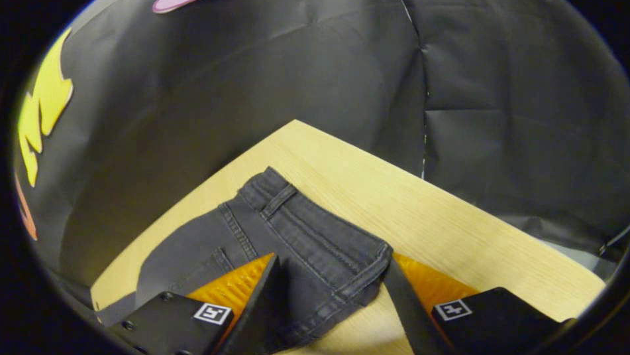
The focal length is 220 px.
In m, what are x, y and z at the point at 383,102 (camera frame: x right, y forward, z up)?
(0.150, 0.425, 0.187)

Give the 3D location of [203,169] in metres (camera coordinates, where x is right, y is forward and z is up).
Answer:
(-0.216, 0.370, 0.016)

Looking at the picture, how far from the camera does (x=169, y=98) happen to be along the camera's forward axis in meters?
0.28

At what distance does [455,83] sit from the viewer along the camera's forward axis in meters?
0.41

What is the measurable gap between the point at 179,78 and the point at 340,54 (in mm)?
304

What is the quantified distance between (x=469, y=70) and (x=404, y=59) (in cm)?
18.2

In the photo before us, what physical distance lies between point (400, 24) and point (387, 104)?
224mm

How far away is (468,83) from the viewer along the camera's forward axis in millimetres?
384

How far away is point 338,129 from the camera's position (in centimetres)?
43.5

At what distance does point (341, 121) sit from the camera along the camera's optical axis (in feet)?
1.40

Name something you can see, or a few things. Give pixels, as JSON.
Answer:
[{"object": "jeans", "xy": [301, 245]}, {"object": "table", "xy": [432, 219]}]

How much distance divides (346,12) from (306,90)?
0.692 ft

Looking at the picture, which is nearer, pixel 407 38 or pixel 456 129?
pixel 407 38

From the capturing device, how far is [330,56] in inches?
13.71

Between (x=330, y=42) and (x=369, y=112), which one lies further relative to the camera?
(x=369, y=112)

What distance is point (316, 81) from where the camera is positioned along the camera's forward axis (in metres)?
0.37

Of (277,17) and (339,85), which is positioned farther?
(339,85)

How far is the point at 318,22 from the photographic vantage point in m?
0.30
